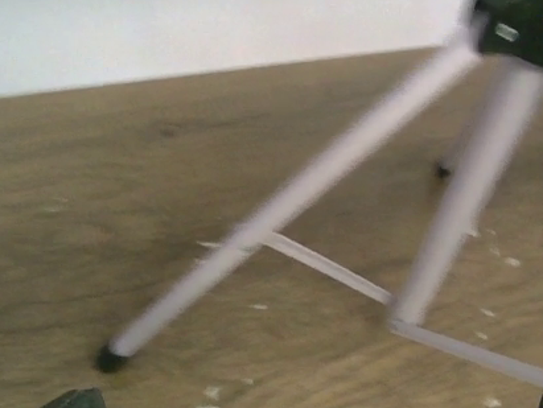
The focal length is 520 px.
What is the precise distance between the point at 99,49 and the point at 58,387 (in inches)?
13.36

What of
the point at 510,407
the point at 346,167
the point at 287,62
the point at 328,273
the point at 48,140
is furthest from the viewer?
the point at 287,62

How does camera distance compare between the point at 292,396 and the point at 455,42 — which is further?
the point at 292,396

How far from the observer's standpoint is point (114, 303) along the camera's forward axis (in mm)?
388

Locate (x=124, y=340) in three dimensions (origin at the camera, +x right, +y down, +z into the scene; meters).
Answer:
(-0.093, 0.087, 0.334)

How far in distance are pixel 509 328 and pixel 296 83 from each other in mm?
345

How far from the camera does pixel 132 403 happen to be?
33.9 cm

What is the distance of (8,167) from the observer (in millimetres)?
476

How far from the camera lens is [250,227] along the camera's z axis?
0.27 m

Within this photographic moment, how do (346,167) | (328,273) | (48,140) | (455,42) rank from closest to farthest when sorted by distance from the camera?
(455,42) → (346,167) → (328,273) → (48,140)

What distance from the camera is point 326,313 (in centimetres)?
39.1

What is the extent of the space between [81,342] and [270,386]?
0.441 ft

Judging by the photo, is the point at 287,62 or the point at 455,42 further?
the point at 287,62

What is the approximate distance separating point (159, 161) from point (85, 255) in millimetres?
117

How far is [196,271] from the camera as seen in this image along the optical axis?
293 millimetres

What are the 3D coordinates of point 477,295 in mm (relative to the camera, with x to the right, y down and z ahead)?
(169, 75, 409)

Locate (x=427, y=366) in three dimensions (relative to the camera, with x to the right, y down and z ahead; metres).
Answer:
(0.114, 0.119, 0.364)

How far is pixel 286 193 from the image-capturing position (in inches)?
9.82

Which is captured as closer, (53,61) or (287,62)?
(53,61)

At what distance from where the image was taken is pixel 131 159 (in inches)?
19.37

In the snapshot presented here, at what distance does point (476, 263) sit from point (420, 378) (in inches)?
4.91

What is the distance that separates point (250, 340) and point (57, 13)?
0.35 metres

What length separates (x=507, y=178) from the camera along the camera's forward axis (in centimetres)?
50.5
